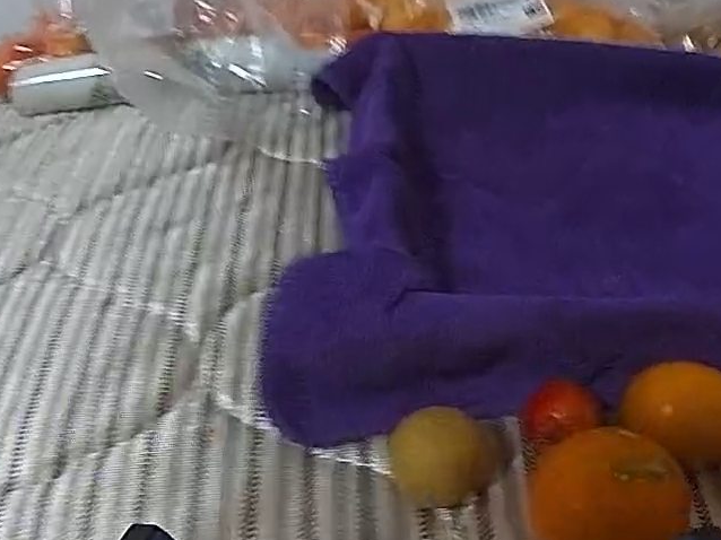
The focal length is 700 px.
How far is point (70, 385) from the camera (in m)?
0.209
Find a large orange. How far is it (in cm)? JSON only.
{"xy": [608, 501], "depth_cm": 15.5}
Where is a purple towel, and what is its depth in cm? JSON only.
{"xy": [665, 218], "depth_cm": 27.7}
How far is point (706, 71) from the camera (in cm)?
33.9
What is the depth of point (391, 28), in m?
0.379
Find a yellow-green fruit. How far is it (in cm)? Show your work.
Location: (439, 455)
Edge pixels: (396, 482), (485, 429)
Size in the image = √((485 - 396)² + (482 - 429)²) = 104 px
Real size ≈ 2.7 cm
Distance from the camera = focal length · real size / size in the image = 700 · 2.7 / 104 = 18.2 cm
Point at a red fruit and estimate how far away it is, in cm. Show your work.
Location: (559, 410)
Edge pixels: (521, 424), (593, 397)
Size in the image = √((593 - 521)² + (424 - 397)²) = 77 px
Real size ≈ 2.1 cm
Distance from the camera = focal length · real size / size in the image = 700 · 2.1 / 77 = 19.1 cm
